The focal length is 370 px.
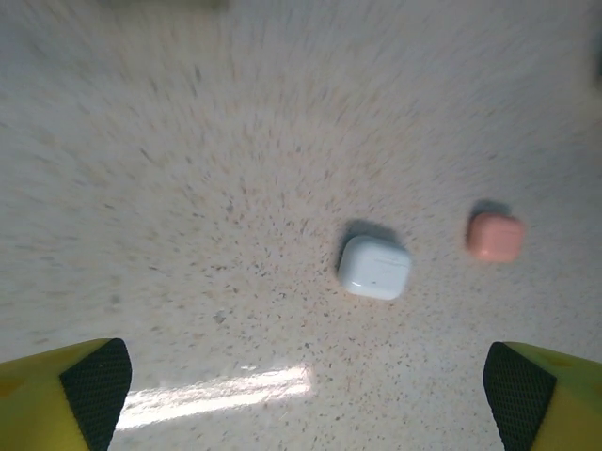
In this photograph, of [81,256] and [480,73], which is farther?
[480,73]

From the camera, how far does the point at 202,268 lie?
0.760ft

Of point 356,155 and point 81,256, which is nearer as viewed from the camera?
point 81,256

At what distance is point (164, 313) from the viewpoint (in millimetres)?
224

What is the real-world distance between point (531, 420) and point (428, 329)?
0.268m

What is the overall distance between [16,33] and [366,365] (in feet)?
1.019

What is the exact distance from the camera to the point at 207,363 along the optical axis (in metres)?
0.240

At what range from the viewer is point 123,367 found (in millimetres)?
94

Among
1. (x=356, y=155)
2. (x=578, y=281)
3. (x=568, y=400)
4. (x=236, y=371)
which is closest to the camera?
(x=568, y=400)

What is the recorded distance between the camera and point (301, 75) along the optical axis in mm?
247

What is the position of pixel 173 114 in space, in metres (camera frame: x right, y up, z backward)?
(-0.075, 0.065, -0.214)

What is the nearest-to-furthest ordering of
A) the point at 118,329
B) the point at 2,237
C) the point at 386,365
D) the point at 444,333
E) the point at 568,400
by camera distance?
1. the point at 568,400
2. the point at 2,237
3. the point at 118,329
4. the point at 386,365
5. the point at 444,333

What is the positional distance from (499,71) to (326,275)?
250 millimetres

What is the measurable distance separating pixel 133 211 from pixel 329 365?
18.3cm

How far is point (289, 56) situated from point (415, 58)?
0.111m

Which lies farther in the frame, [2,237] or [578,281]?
[578,281]

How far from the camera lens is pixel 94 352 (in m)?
0.082

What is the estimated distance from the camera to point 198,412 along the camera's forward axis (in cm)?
24.1

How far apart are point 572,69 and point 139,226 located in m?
0.450

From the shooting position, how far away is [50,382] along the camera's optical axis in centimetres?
6.8

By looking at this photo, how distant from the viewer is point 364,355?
11.75 inches

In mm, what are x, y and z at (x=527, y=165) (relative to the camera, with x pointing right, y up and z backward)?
(229, 60, -368)

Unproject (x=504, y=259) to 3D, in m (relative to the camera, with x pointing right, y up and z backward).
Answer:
(0.191, -0.033, -0.340)
